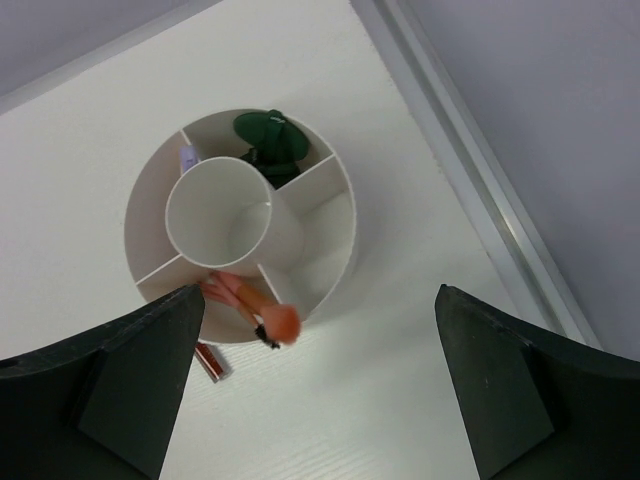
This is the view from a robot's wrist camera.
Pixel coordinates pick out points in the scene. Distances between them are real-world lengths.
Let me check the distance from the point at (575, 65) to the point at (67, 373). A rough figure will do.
~0.28 m
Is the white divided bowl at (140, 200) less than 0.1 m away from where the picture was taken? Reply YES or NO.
NO.
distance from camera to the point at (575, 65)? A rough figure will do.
Maybe 0.22 m.
